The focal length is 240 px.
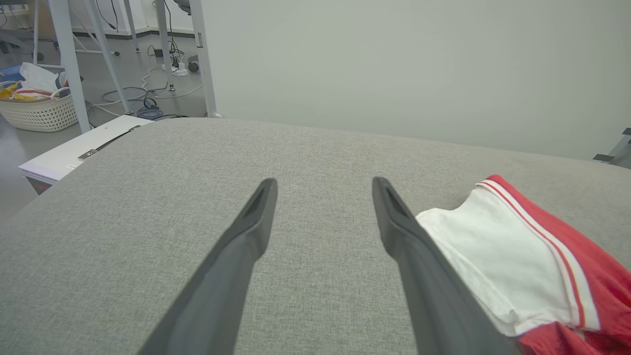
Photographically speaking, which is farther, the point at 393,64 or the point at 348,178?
the point at 393,64

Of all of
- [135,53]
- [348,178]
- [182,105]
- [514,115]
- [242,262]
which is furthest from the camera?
[135,53]

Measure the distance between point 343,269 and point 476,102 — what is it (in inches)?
24.38

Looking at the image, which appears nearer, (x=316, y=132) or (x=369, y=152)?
(x=369, y=152)

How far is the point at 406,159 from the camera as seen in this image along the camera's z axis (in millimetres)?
369

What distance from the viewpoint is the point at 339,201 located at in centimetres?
27.6

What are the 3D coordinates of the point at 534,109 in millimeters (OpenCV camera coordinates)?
(575, -157, 609)

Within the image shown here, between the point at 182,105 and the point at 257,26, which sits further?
the point at 182,105

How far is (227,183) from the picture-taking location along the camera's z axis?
288 mm

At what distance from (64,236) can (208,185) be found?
0.454ft

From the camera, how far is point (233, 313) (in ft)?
0.211

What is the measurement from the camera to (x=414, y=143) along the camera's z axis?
428 millimetres

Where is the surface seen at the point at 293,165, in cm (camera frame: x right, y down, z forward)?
(-2.9, -0.6, 32.7)

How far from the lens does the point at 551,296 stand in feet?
0.597

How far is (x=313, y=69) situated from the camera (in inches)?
23.70

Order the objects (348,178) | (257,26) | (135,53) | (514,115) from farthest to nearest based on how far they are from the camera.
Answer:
(135,53) > (514,115) > (257,26) > (348,178)

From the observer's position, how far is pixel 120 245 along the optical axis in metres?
0.214

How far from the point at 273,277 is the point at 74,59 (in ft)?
3.459

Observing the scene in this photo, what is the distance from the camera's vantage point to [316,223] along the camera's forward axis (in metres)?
0.249

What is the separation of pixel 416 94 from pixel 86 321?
0.691 m

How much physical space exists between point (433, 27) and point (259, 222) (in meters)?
0.620

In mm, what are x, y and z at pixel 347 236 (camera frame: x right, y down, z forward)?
(33, 67, 240)

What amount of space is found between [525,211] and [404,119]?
465 mm
